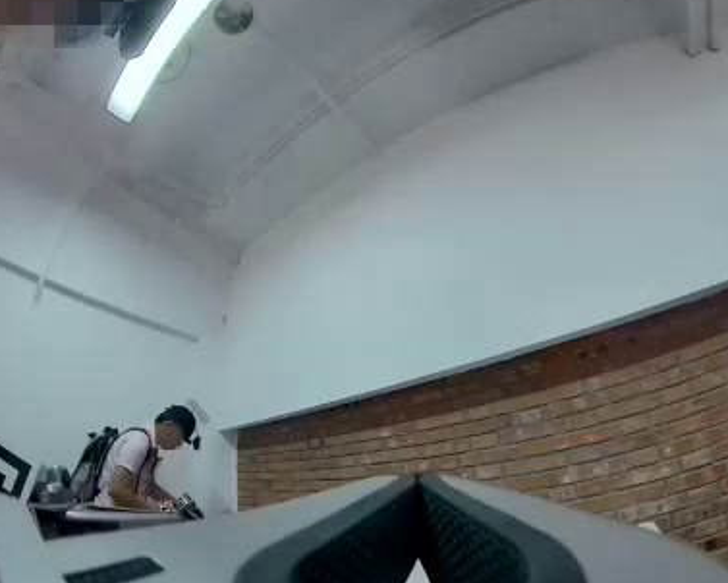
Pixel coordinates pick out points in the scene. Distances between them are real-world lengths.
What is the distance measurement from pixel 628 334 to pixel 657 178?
0.660 m

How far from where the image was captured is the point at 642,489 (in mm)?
518

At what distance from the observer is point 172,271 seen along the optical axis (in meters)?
2.454

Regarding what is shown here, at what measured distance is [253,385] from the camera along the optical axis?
73.62 inches

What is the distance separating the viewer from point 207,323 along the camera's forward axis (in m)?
2.468

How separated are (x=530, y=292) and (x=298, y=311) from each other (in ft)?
4.473

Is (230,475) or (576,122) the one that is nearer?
(576,122)

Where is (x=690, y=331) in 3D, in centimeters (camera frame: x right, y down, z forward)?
(109.7, 9.4, 61.0)

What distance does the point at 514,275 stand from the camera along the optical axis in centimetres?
102.5

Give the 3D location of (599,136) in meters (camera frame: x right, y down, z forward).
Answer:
(1.038, -0.775, 1.023)

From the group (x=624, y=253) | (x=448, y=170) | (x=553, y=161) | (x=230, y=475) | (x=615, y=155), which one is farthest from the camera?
(x=230, y=475)

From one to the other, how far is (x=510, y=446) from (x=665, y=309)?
2.543 feet

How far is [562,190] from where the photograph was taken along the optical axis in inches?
40.94

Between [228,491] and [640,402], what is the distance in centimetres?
249.7

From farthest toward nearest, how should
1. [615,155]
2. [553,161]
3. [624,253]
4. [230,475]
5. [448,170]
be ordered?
[230,475], [448,170], [553,161], [615,155], [624,253]

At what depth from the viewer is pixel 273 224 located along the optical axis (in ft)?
8.857

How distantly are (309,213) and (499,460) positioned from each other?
2121 millimetres

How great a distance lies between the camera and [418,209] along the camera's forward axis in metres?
1.546

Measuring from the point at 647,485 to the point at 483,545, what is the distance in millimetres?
1082

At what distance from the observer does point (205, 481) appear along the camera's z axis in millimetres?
1756

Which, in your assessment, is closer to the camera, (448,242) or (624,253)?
(624,253)

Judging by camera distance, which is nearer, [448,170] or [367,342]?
[367,342]

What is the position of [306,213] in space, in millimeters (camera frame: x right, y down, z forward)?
(-471, -629, 2387)
